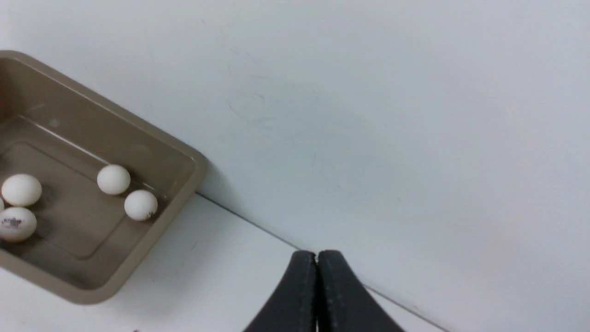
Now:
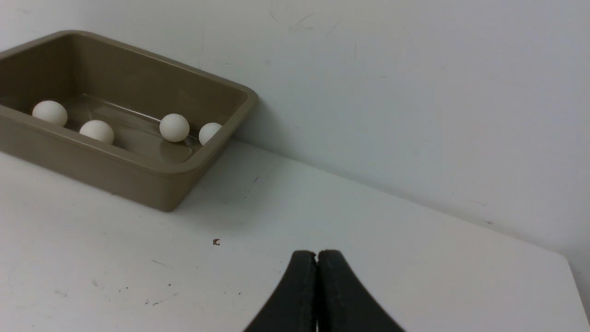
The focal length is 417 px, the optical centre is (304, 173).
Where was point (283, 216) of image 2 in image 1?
[216, 301]
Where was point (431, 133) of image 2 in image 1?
[378, 239]
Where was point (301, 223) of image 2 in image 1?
[232, 310]
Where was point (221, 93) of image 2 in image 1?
[169, 154]
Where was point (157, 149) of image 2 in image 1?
[96, 202]
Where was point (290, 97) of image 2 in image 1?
[243, 172]
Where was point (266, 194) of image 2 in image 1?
[204, 269]
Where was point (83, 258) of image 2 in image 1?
out of view
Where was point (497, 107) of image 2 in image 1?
[444, 242]
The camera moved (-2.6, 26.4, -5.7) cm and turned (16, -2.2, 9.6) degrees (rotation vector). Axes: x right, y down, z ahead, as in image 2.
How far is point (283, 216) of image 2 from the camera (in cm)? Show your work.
Same point in image 1: (216, 301)
Lens distortion: small
With the camera's turn undone = (216, 301) rotated by (-16, 2.2, -9.6) degrees = (257, 457)
Disparity in y = 457 − 216 = 241 px
Pixels from centre = 457 − 173 = 284 px
Depth = (focal length × move down − pixels from centre × move ahead) / disparity = (417 × 26.4 − 284 × (-5.7)) / 241 = (11008.8 − (-1618.8)) / 241 = 12627.6 / 241 = 52.4 cm
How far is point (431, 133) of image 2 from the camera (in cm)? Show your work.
Same point in image 1: (378, 239)
Lens distortion: small
With the camera's turn undone = (378, 239) rotated by (-16, 2.2, -9.6) degrees = (423, 351)
Disparity in y = 351 − 133 = 218 px
Pixels from centre = 351 − 173 = 178 px
Depth = (focal length × move down − pixels from centre × move ahead) / disparity = (417 × 26.4 − 178 × (-5.7)) / 218 = (11008.8 − (-1014.6)) / 218 = 12023.4 / 218 = 55.2 cm
